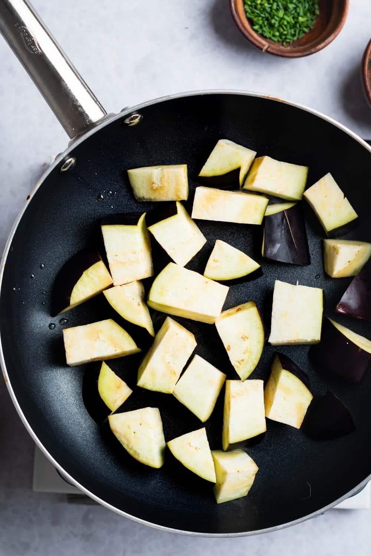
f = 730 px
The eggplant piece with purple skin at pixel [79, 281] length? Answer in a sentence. The estimate for the length of the eggplant piece with purple skin at pixel [79, 281] is 4.8 cm.
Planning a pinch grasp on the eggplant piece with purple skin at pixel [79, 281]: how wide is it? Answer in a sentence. Measured across, the eggplant piece with purple skin at pixel [79, 281] comes to 2.8 cm.
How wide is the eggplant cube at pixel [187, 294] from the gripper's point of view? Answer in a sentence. From the image, the width of the eggplant cube at pixel [187, 294] is estimated at 3.0 cm.
